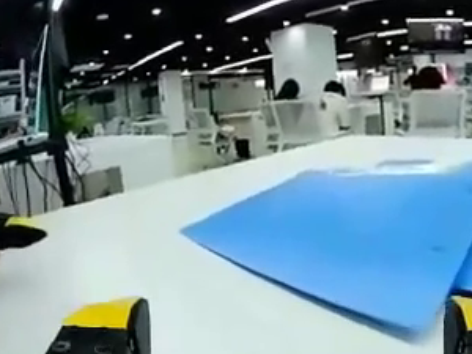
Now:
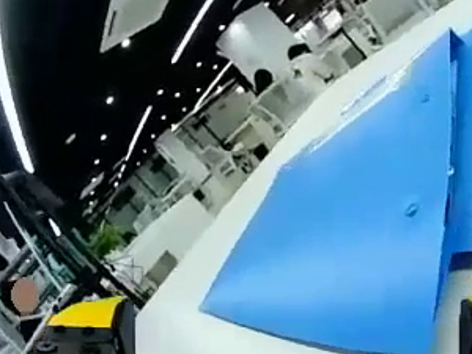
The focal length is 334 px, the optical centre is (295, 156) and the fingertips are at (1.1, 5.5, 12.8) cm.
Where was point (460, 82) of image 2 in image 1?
out of view
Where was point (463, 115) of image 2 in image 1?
out of view
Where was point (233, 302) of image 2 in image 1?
[219, 238]
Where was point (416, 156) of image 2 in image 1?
[448, 221]
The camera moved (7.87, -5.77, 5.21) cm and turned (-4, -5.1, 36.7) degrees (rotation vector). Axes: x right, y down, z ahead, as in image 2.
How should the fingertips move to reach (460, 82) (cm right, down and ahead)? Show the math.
Match in image 1: out of view, so can't triangulate
Depth ≈ 21.7 cm
Right of the camera ≈ 11.9 cm
Down from the camera ≈ -5.3 cm
From the fingertips = (right, down, depth) − fingertips = (11.9, -5.3, 21.7) − (1.1, 5.5, 12.8) = (10.8, -10.8, 8.9) cm
Between the fingers? no
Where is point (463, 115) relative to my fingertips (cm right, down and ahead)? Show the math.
Match in image 1: out of view, so can't triangulate
Depth ≈ 19.8 cm
Right of the camera ≈ 10.9 cm
Down from the camera ≈ -2.7 cm
From the fingertips = (right, down, depth) − fingertips = (10.9, -2.7, 19.8) − (1.1, 5.5, 12.8) = (9.8, -8.2, 7.0) cm
Between the fingers? no
